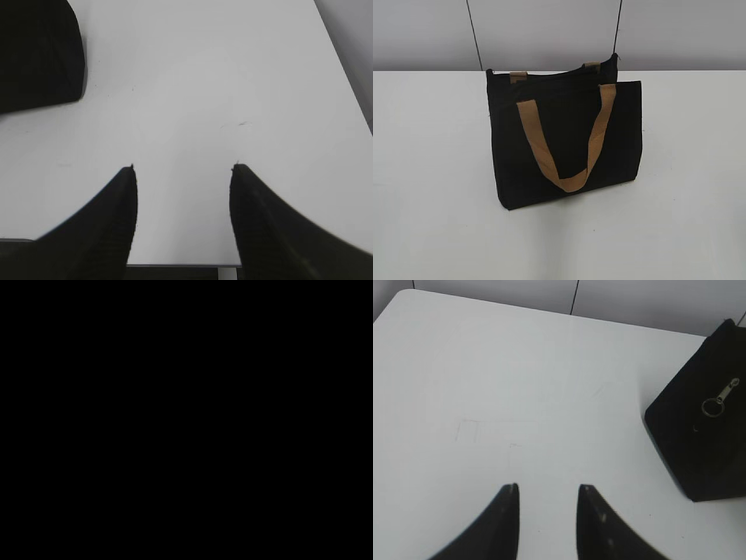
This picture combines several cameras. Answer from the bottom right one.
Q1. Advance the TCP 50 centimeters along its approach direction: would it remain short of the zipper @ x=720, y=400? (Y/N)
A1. N

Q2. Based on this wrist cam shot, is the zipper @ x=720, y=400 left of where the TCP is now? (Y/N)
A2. N

